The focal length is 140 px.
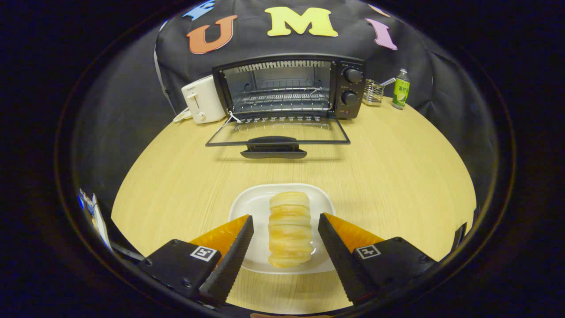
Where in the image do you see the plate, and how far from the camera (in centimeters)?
(247, 207), 19.1 centimeters

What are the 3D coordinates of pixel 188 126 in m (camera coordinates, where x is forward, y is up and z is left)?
(0.409, 0.155, 0.343)

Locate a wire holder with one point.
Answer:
(373, 93)

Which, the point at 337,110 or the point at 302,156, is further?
the point at 337,110

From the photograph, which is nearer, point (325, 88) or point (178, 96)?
point (325, 88)

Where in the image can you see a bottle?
(401, 88)

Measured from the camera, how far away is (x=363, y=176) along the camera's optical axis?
0.214 m

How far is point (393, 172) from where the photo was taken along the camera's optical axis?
21.2 cm

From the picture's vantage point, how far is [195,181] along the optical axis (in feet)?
0.765

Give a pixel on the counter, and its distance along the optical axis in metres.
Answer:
[397,176], 0.204 metres

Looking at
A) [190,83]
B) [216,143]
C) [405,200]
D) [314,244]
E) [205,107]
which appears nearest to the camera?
[314,244]

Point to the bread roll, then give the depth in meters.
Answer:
[289,230], 0.125 meters

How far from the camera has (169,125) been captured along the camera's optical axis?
1.540 ft

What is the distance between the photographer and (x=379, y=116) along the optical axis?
350 millimetres

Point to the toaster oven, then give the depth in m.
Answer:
(289, 86), 0.427 m

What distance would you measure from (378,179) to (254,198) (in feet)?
0.668

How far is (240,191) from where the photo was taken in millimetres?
214

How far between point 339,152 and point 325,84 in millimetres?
207

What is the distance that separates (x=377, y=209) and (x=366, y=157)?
0.383 feet

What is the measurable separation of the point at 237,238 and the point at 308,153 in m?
0.206

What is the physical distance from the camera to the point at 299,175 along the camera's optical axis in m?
0.230

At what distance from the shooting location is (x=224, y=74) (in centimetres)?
23.7

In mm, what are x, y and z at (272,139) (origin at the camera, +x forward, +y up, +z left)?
(226, 46, 21)
